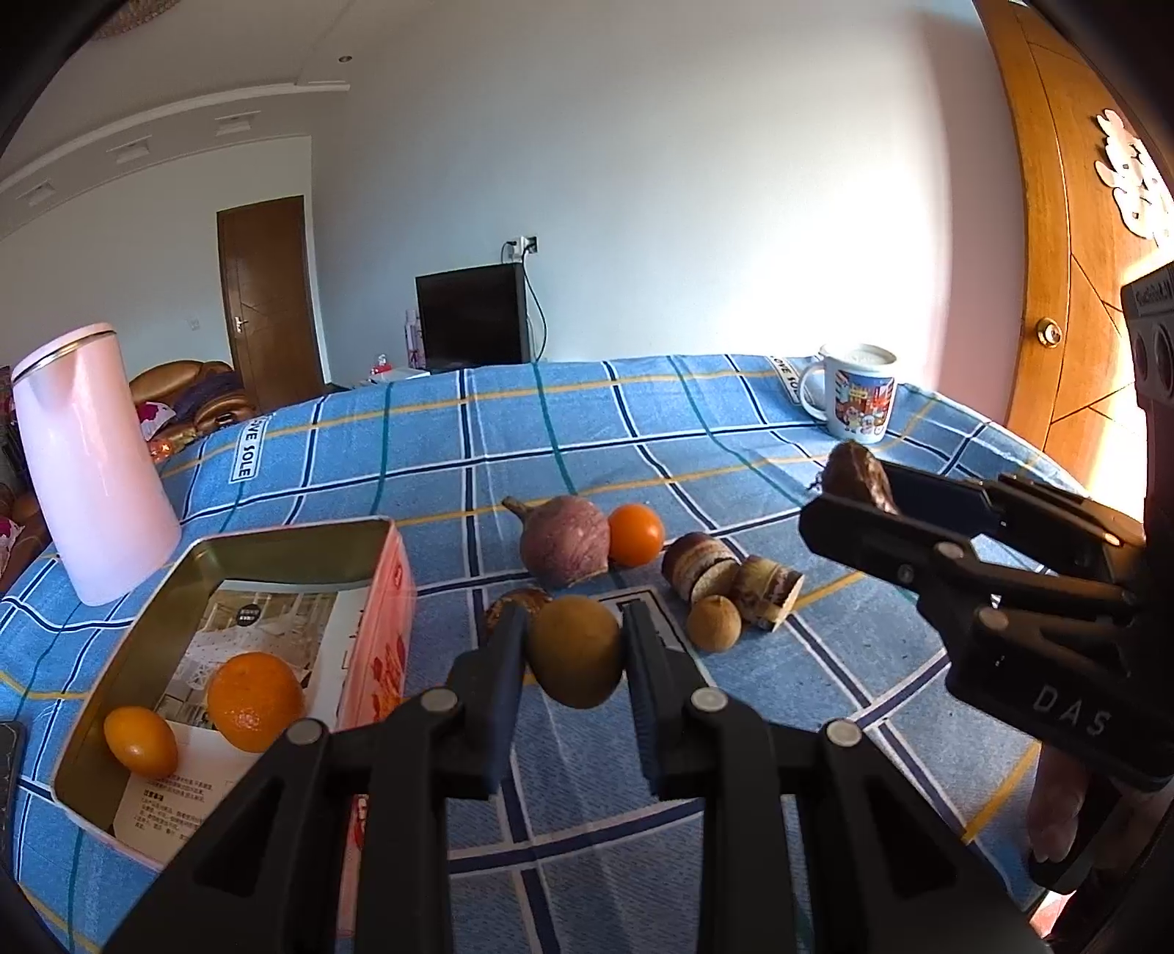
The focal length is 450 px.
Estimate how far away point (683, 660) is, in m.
0.092
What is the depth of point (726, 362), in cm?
48.8
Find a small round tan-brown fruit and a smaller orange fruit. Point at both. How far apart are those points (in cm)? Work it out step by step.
Small round tan-brown fruit: at (572, 643), depth: about 10.2 cm
Smaller orange fruit: at (637, 531), depth: about 24.8 cm
Difference across the image: about 4.0 cm
Depth difference = 24.8 - 10.2 = 14.6 cm
Straight-line distance = sqrt(difference across the image^2 + depth difference^2) = sqrt(4.0^2 + 14.6^2) = 15.1 cm
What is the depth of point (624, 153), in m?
1.137
